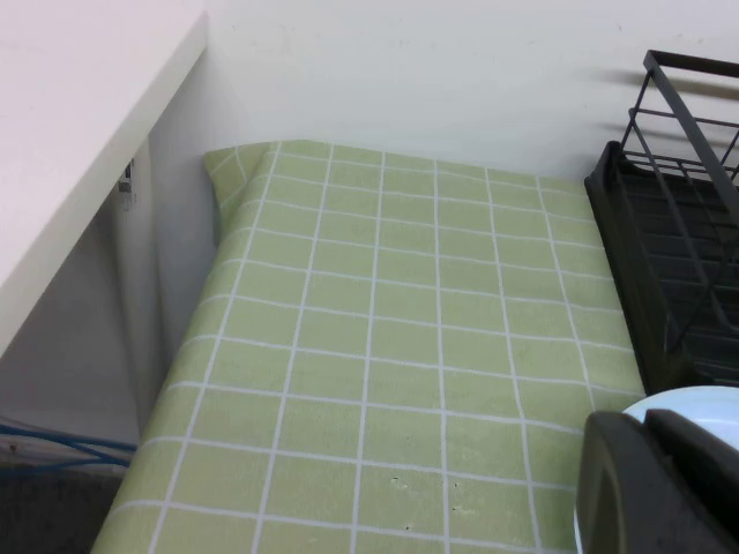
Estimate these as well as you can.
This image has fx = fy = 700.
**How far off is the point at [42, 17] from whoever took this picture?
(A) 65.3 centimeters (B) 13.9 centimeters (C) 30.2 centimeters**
A

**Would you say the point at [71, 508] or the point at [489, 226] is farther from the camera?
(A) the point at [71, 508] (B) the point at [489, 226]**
A

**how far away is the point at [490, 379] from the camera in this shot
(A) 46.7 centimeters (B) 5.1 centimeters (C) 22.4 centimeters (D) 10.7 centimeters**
A

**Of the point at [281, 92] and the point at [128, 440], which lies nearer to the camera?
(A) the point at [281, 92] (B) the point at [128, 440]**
A

